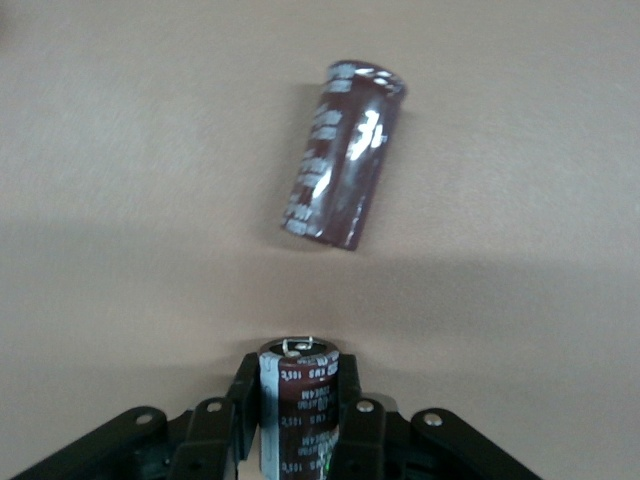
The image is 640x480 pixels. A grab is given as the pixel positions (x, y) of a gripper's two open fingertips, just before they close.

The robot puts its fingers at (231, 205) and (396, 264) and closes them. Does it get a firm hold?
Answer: Yes

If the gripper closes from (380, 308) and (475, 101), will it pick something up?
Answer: No

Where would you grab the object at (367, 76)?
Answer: [[275, 141], [400, 183]]

